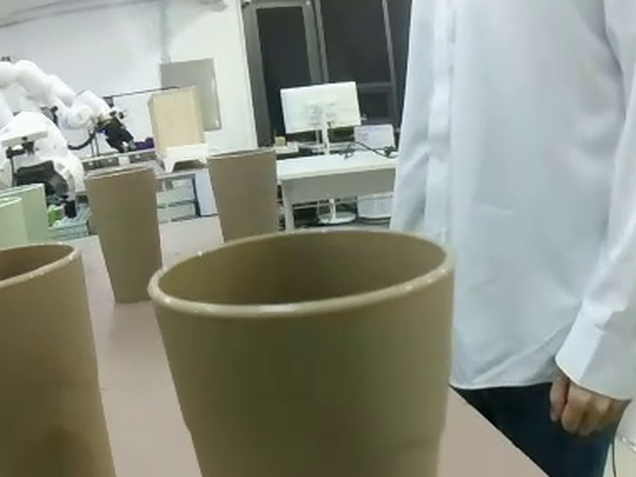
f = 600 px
The point at (326, 364) is at a depth of 14 centimeters.
The point at (458, 441) is at a depth of 35 centimeters.
The point at (236, 277) is at a depth of 21 centimeters.
The point at (177, 75) is at a depth of 593 centimeters.
